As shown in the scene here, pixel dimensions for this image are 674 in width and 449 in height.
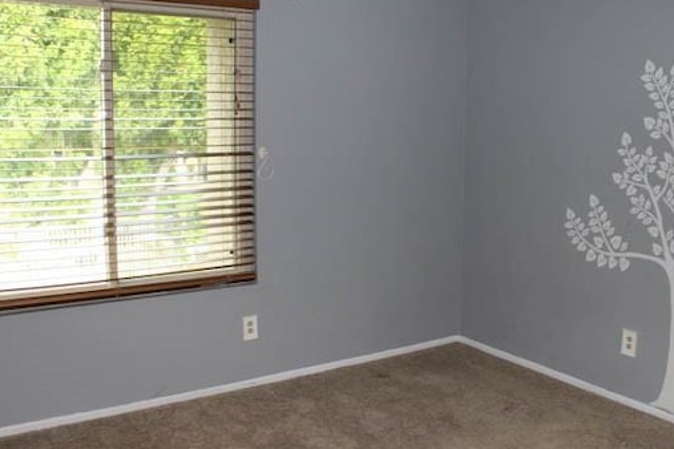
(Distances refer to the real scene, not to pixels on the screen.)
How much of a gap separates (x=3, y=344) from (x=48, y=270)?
1.11ft

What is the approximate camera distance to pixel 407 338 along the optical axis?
13.3 ft

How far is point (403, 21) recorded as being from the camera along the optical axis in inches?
150

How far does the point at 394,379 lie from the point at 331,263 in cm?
66

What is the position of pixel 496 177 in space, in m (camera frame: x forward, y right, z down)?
(3.92, 0.86, -0.26)

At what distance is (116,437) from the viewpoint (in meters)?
3.00

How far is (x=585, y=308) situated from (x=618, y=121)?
0.91 m

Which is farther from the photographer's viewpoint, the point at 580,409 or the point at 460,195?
the point at 460,195

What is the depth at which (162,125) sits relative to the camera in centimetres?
325

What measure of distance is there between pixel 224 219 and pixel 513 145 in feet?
5.11

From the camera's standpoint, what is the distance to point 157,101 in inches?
127

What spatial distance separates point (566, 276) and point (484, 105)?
41.0 inches

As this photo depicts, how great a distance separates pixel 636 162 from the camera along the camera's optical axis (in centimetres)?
319

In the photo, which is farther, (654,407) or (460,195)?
(460,195)

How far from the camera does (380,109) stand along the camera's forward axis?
3.79m

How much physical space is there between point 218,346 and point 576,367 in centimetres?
174

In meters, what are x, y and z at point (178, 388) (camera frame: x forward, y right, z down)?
(3.38, -0.73, 0.75)

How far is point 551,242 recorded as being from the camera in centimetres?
364

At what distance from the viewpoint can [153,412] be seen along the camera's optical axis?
10.7ft

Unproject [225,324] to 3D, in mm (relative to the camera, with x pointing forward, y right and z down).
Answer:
(3469, -527, 474)

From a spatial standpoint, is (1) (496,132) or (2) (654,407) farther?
(1) (496,132)
